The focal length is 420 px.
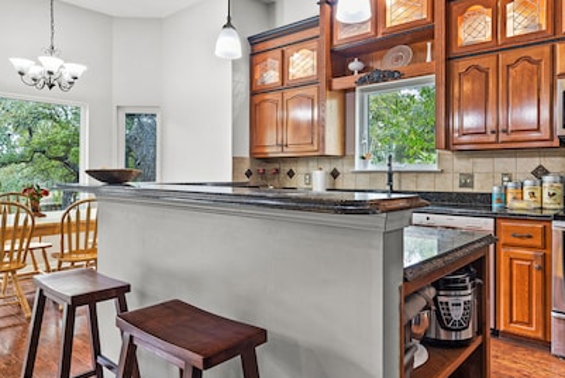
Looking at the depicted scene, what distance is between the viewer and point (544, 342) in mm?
2689

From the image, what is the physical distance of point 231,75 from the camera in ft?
15.3

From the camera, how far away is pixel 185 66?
519 centimetres

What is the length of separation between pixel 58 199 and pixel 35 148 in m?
0.65

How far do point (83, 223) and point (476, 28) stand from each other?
3.71 metres

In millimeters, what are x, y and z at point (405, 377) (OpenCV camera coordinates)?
(348, 531, 1198)

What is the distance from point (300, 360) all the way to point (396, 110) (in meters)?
3.15

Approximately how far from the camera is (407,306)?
121cm

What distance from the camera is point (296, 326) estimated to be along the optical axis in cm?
128

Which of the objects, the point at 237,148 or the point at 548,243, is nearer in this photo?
the point at 548,243

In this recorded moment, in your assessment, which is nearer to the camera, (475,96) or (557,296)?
(557,296)

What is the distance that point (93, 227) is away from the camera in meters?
4.00

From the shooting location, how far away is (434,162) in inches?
147

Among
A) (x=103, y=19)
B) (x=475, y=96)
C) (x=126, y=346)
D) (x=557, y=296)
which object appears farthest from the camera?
(x=103, y=19)

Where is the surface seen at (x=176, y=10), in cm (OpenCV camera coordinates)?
(-133, -225, 526)

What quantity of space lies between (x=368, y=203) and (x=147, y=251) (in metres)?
1.22

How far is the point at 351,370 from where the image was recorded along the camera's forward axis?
3.77ft

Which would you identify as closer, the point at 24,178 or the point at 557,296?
the point at 557,296

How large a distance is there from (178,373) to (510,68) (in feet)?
9.50

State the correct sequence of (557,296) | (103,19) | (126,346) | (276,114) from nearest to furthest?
(126,346)
(557,296)
(276,114)
(103,19)

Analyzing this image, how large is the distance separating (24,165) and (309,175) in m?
3.27

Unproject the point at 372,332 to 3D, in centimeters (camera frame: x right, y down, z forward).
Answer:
(23, 37, 109)

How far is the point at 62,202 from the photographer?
5179mm
